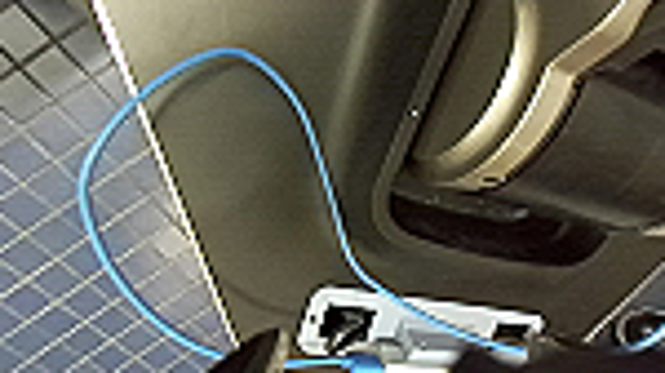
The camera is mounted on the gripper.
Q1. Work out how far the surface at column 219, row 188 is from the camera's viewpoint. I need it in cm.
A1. 23.5 cm

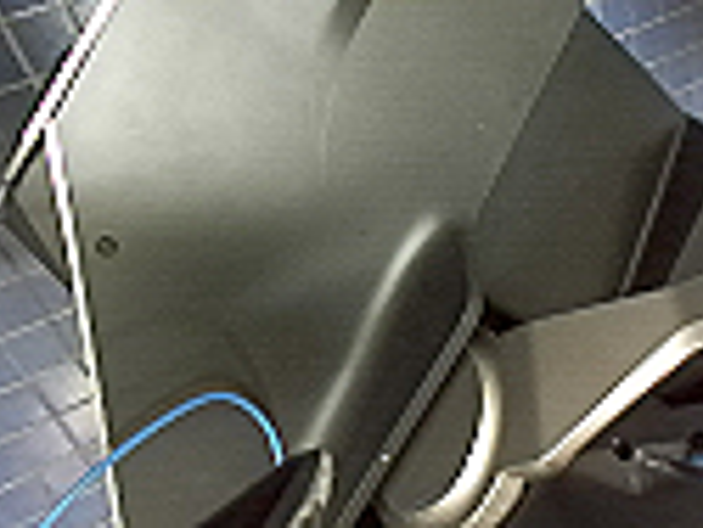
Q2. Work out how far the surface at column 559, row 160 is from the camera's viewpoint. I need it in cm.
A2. 37.9 cm

